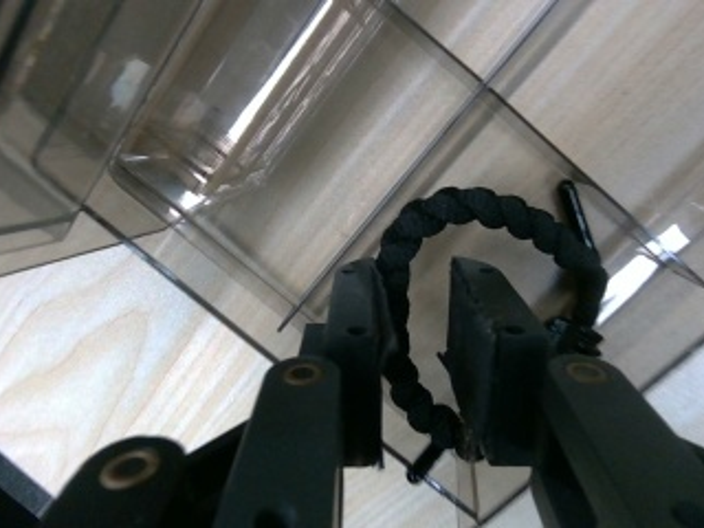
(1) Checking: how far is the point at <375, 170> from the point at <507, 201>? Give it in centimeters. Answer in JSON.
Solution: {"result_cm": 4.0}
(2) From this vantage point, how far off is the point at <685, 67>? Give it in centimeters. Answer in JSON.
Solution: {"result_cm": 10.6}
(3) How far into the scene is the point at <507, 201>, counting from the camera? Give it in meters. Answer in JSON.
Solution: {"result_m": 0.099}
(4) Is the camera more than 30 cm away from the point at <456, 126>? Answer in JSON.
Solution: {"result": false}
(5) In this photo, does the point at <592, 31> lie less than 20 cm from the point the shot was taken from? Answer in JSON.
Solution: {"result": true}
